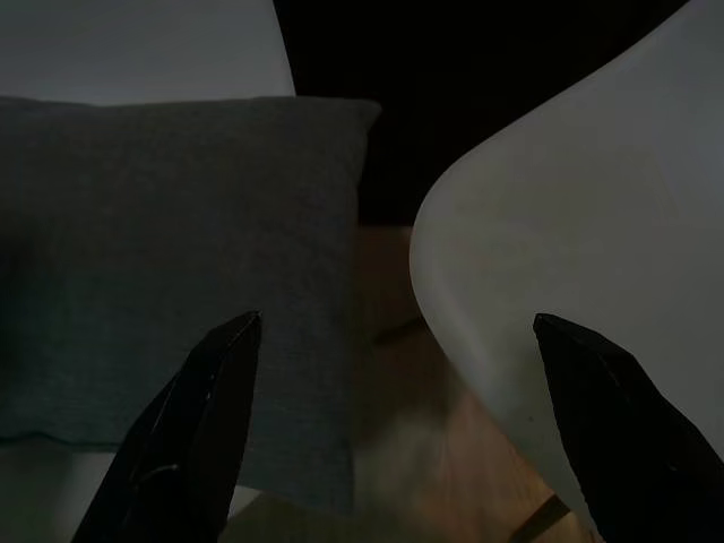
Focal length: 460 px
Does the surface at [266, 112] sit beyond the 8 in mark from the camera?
Yes

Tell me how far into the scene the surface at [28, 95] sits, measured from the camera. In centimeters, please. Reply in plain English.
The range from the camera to the surface at [28, 95] is 38.7 cm.

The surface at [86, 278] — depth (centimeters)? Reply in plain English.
In this image, the depth of the surface at [86, 278] is roughly 26.9 cm.

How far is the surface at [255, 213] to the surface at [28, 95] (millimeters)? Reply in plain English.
The surface at [255, 213] and the surface at [28, 95] are 253 mm apart.

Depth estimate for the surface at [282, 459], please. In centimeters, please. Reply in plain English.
The distance between the lens and the surface at [282, 459] is 24.3 cm.

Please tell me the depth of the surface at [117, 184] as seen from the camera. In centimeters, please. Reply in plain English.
Relative to the camera, the surface at [117, 184] sits at a depth of 30.7 cm.

